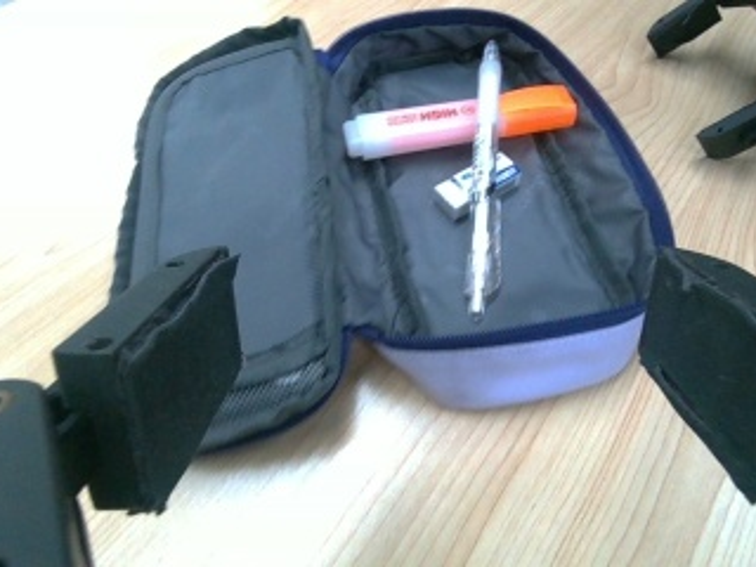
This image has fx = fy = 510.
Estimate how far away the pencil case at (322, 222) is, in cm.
23.9
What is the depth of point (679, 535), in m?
0.189
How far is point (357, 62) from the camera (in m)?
0.293
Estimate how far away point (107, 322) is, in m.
0.075
